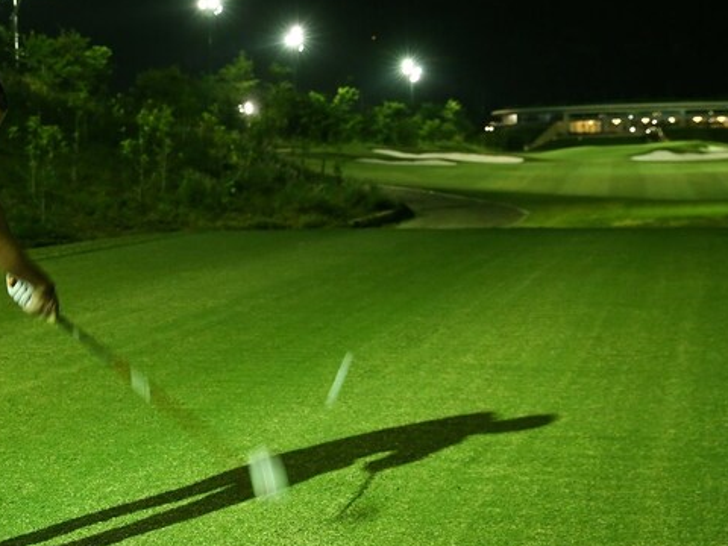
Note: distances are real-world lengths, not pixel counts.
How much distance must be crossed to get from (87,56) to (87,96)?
12.9m

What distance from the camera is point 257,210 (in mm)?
30532

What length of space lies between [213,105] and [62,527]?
1712 inches

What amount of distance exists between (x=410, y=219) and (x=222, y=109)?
702 inches

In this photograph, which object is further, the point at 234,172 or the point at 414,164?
the point at 414,164

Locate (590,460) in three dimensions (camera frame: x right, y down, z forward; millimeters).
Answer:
(1151, 954, 6906)

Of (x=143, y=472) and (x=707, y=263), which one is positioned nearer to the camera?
(x=143, y=472)

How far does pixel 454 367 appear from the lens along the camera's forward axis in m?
9.59

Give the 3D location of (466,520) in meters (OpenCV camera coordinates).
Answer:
(0.43, 1.06, 5.74)

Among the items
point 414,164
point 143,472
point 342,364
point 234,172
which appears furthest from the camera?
point 414,164

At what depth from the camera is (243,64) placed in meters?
77.4

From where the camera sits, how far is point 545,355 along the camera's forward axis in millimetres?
10119

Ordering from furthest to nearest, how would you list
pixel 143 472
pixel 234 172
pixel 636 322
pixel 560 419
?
1. pixel 234 172
2. pixel 636 322
3. pixel 560 419
4. pixel 143 472

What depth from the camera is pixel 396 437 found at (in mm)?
7383

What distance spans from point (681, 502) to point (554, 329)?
5339 mm

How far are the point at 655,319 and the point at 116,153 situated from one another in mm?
22039

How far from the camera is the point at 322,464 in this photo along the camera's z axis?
6766mm

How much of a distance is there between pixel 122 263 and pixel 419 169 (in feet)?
127

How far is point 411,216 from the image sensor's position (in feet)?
115

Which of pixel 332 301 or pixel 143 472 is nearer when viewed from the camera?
pixel 143 472

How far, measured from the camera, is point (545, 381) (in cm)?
911

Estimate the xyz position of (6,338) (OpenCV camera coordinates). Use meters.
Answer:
(-2.91, 0.54, 10.68)

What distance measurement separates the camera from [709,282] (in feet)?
48.3
